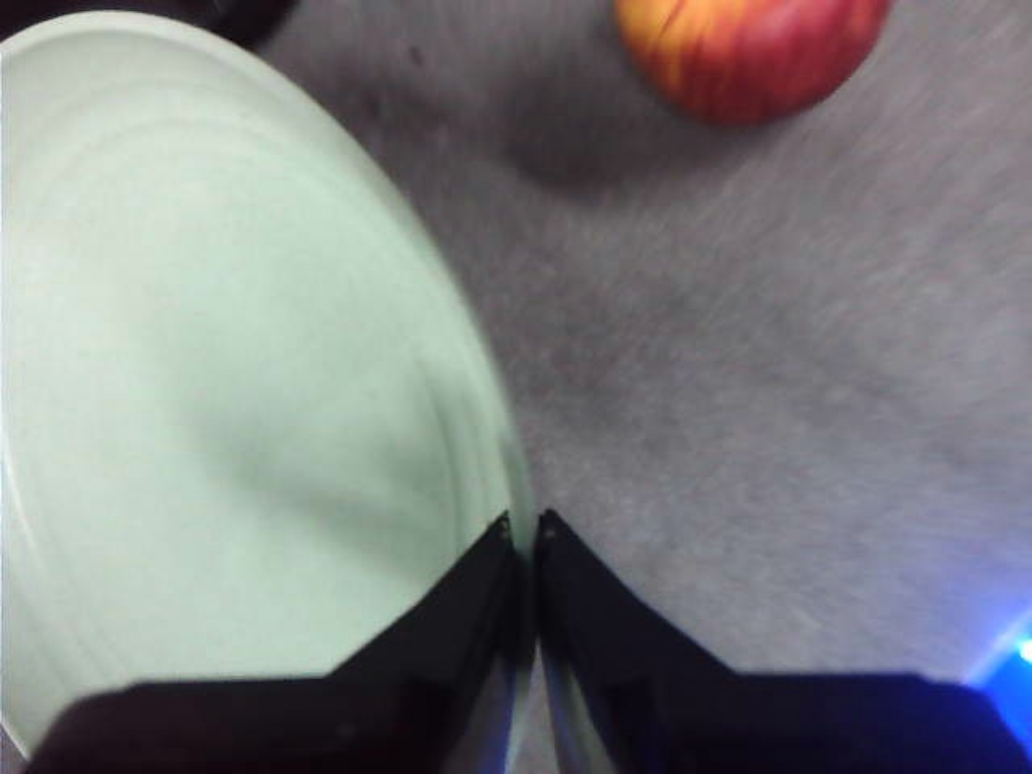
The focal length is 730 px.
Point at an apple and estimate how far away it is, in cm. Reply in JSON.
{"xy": [736, 60], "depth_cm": 18.0}
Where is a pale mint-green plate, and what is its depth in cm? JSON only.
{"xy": [260, 436], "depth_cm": 16.3}
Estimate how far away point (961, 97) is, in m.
0.205
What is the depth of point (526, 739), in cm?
22.1
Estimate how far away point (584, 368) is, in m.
0.229
